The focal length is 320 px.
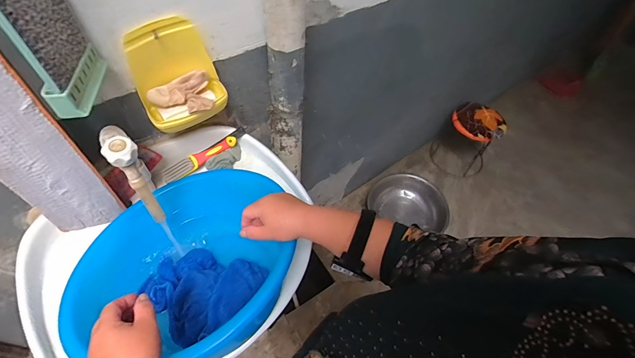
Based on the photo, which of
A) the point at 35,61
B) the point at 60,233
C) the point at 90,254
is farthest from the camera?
the point at 60,233

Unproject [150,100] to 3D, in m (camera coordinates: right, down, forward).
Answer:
(-0.296, -0.138, 0.568)

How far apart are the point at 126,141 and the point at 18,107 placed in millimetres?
122

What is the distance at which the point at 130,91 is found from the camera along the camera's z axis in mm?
565

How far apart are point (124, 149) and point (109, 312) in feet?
0.71

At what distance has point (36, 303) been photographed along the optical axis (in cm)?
54.0

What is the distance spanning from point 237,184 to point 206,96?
0.590 ft

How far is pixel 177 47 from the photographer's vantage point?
0.56 metres

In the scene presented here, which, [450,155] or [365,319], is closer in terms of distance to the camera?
[365,319]

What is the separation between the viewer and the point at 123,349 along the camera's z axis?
35.2 cm

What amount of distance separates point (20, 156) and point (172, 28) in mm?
290

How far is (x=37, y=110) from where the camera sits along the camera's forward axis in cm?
41.5

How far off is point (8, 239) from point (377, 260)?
2.252ft

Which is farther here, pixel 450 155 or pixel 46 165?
pixel 450 155

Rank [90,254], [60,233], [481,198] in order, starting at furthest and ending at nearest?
[481,198] → [60,233] → [90,254]

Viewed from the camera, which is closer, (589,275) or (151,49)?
(589,275)

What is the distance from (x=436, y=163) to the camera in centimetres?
168.4

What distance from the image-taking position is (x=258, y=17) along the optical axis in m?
0.60

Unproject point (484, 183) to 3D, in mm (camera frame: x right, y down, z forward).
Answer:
(828, 21, 1578)

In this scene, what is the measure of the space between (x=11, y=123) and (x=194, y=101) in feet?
0.80

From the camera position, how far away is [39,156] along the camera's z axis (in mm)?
471

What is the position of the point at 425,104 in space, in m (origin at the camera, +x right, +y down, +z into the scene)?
(0.529, -0.365, 1.561)

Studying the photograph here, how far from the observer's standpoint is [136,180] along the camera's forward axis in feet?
1.67
